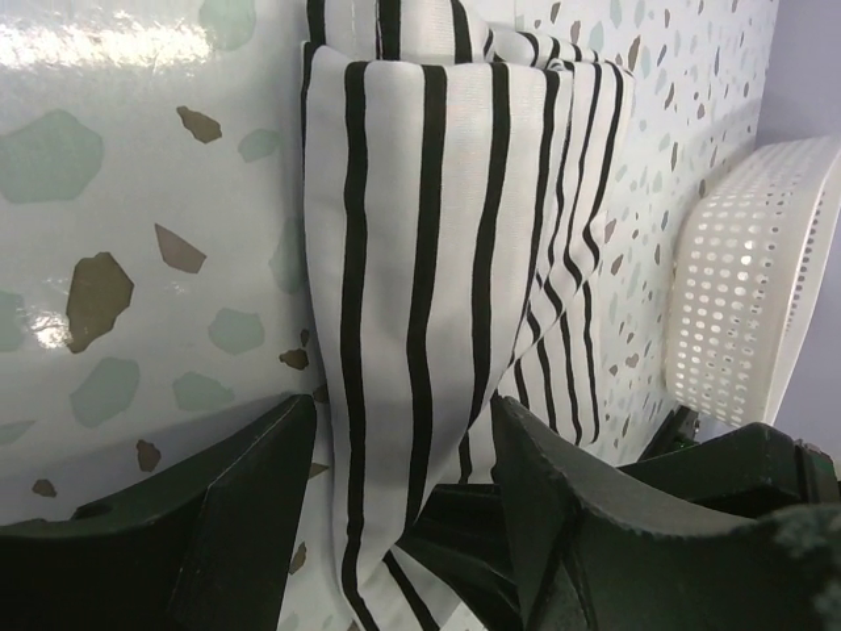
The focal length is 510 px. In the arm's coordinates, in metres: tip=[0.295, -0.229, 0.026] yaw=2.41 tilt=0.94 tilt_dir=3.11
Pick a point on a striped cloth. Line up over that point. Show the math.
Striped cloth: at (463, 138)
Spot straight below the gripper: (400, 404)
Error right in the picture ≈ 0.005 m
Error up in the picture ≈ 0.073 m
Picture right, in the arm's axes = (cos(yaw), sin(yaw)) = (cos(2.41), sin(2.41)) = (-0.744, 0.668)
Picture up, in the arm's axes = (-sin(yaw), cos(yaw)) = (-0.668, -0.744)
Move = error right · picture right + error up · picture up = 0.005 · (-0.744, 0.668) + 0.073 · (-0.668, -0.744) = (-0.052, -0.051) m
Goal = tip + move = (0.295, -0.229) + (-0.052, -0.051) = (0.243, -0.280) m
Distance to move = √((-0.052)² + (-0.051)²) = 0.073 m
Lined up before moving (within 0.02 m)? 0.073 ≥ 0.02, so no
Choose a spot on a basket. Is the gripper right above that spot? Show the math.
Basket: at (754, 243)
Spot straight below the gripper: (400, 404)
Error right in the picture ≈ 0.334 m
Error up in the picture ≈ 0.016 m
Picture right, in the arm's axes = (cos(yaw), sin(yaw)) = (cos(2.41), sin(2.41)) = (-0.744, 0.668)
Picture up, in the arm's axes = (-sin(yaw), cos(yaw)) = (-0.668, -0.744)
Move = error right · picture right + error up · picture up = 0.334 · (-0.744, 0.668) + 0.016 · (-0.668, -0.744) = (-0.259, 0.211) m
Goal = tip + move = (0.295, -0.229) + (-0.259, 0.211) = (0.036, -0.018) m
Distance to move = √((-0.259)² + 0.211²) = 0.334 m
Lined up (within 0.02 m)? 0.334 ≥ 0.02, so no
